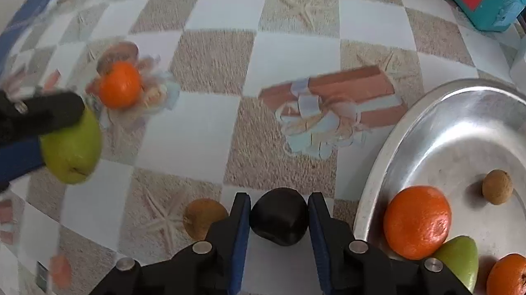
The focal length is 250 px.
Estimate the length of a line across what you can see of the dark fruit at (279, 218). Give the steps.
Actual size ≈ 2.9 cm
Edges: (269, 240), (293, 189)
Size in the image = √((293 - 269)² + (240 - 189)²) = 56 px
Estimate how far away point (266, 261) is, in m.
0.13
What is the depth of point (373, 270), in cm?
6.4
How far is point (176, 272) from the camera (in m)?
0.06
